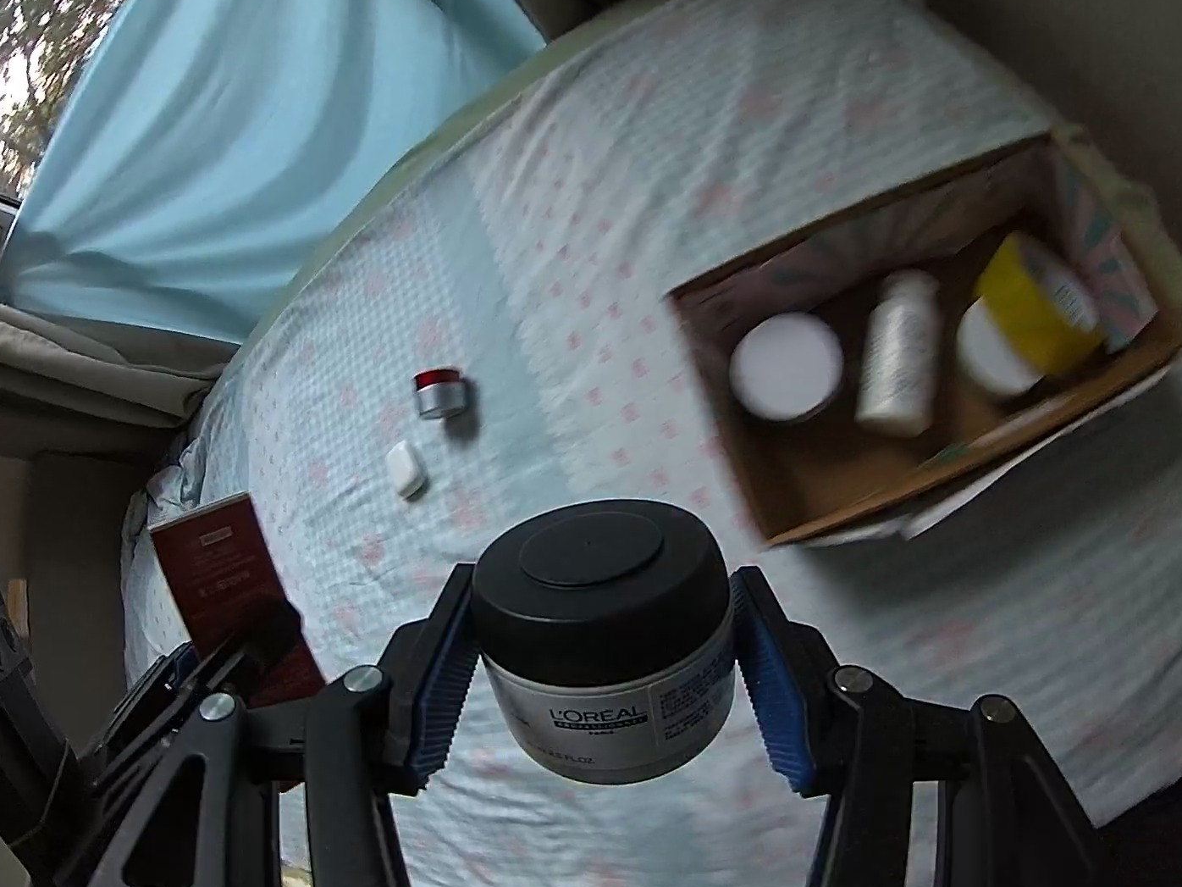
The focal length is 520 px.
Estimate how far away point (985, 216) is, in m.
0.275
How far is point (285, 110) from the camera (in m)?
0.670
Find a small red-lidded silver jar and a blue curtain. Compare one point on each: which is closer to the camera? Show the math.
Small red-lidded silver jar: pixel (440, 393), depth ~ 49.5 cm
Blue curtain: pixel (223, 105), depth ~ 58.9 cm
Depths: 49.5 < 58.9
Answer: small red-lidded silver jar
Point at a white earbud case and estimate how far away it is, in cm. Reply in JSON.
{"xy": [409, 469], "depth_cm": 53.1}
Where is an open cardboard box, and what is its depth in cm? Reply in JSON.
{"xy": [815, 495], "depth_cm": 34.6}
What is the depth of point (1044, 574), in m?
0.252
